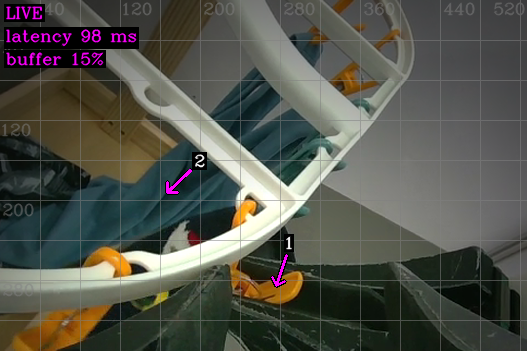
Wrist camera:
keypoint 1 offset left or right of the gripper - 0.5 inches left
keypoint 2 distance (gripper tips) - 14.9 inches
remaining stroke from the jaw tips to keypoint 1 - 0.8 inches
